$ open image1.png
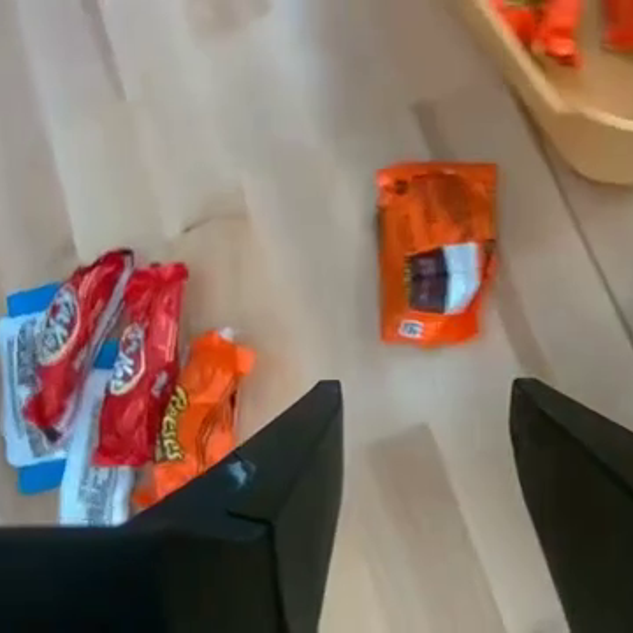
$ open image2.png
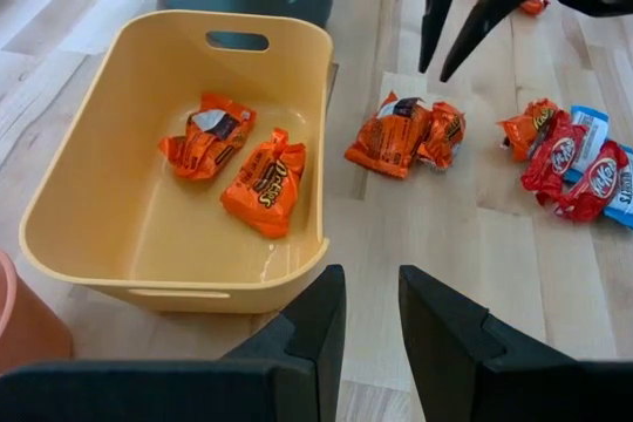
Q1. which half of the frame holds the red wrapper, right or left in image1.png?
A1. Left

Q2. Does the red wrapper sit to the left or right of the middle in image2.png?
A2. Right

